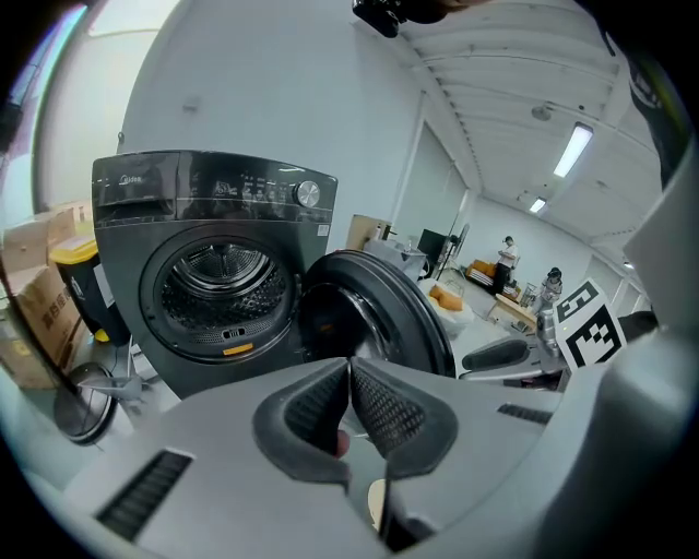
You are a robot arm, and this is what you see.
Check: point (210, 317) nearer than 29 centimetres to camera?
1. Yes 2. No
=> 2.
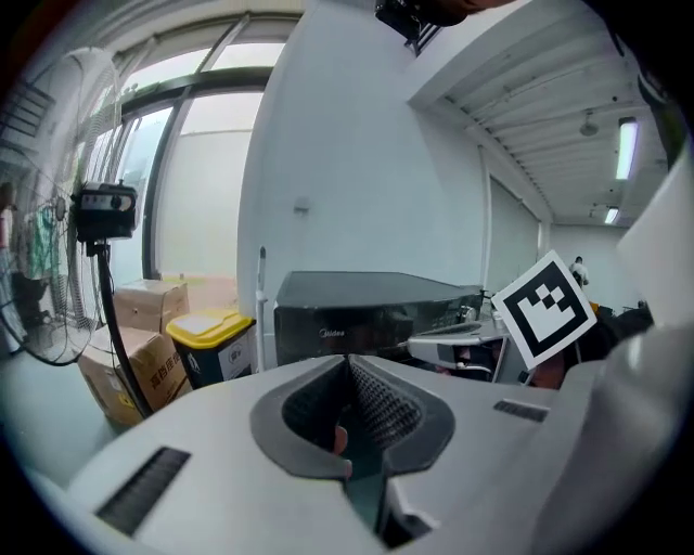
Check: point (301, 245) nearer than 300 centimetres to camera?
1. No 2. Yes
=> 2.
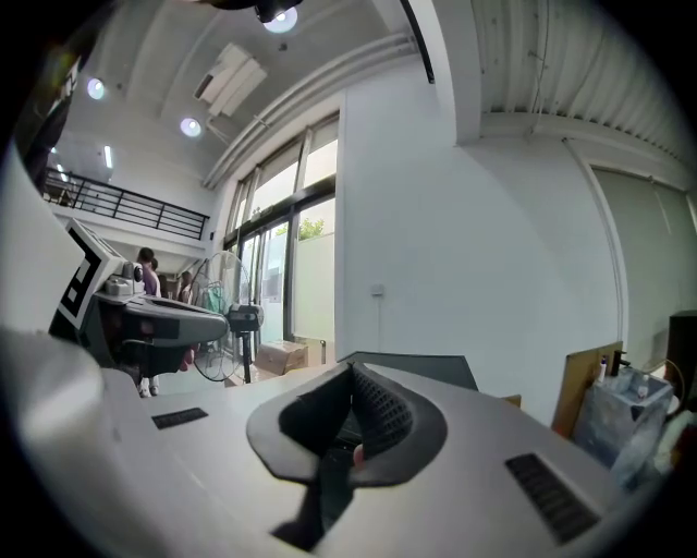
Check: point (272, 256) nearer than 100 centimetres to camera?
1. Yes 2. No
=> 2.
